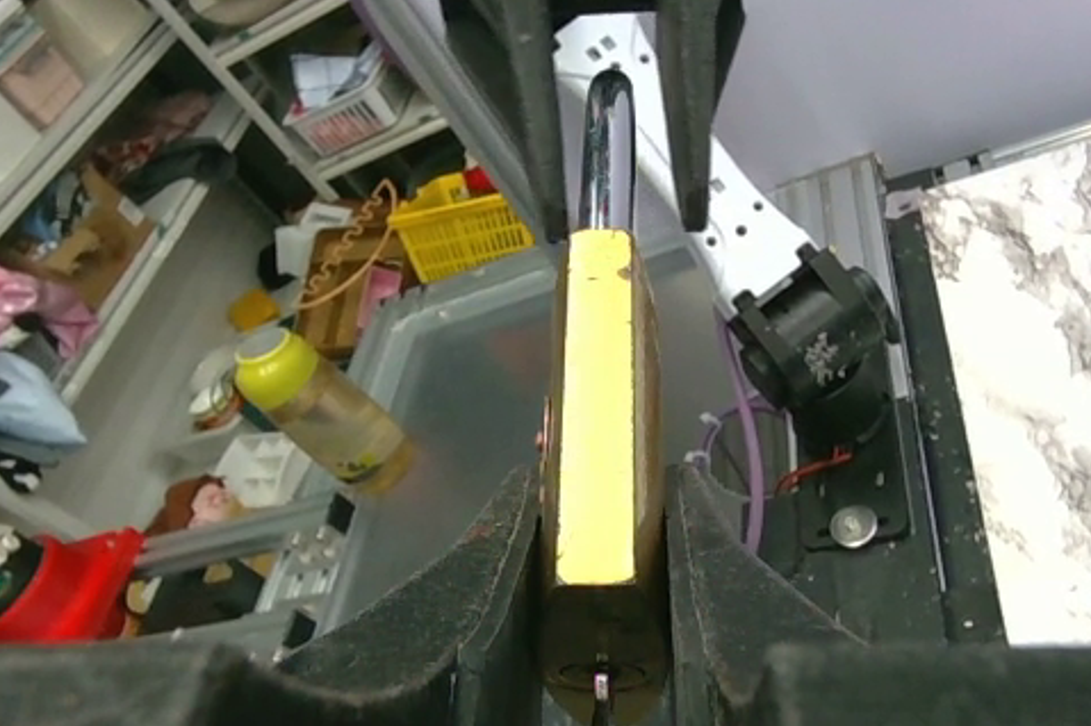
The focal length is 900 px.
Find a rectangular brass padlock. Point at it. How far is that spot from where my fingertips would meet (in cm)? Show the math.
Where the fingertips would meet: pixel (613, 485), depth ≈ 14.9 cm
Rectangular brass padlock: pixel (606, 622), depth ≈ 9.8 cm
Ahead = object depth − fingertip depth = 9.8 − 14.9 = -5.1 cm
Right of the fingertips ≈ 0.1 cm
Down from the fingertips ≈ 0.8 cm
Distance = √(ahead² + right² + down²) = √((-5.1)² + 0.1² + 0.8²) = 5.2 cm
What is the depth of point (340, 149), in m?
2.441
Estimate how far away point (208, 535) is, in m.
0.868
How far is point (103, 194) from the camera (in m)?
2.068
